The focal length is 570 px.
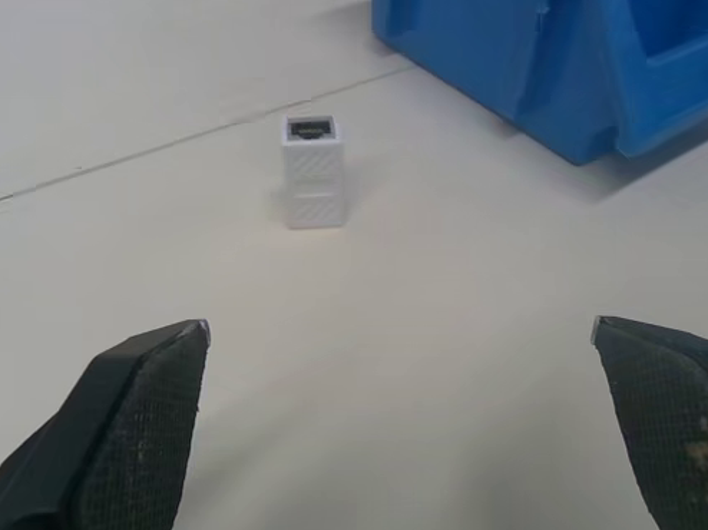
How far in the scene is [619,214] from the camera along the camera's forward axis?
20.2cm

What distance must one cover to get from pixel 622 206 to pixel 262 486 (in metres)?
0.16

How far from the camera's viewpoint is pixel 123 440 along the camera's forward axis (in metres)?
0.07

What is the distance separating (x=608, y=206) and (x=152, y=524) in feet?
0.61

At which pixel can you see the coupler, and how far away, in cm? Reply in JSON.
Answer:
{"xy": [313, 169], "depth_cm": 17.7}

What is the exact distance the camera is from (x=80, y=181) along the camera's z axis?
0.688 ft

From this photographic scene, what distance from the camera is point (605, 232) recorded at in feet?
0.64

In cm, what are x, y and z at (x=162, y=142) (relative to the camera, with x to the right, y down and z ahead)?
(-7.6, -4.9, 22.7)

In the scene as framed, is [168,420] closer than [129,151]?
Yes

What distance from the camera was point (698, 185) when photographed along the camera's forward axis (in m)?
0.21

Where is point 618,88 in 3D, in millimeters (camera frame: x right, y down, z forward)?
(84, -56, 180)

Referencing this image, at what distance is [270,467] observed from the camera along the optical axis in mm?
121

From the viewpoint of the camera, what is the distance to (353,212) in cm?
20.0

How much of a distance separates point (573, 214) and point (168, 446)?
0.17m

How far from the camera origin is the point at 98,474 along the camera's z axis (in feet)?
0.20

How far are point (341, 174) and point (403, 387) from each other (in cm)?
7.2

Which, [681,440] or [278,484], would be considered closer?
[681,440]

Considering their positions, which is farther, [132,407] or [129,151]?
[129,151]
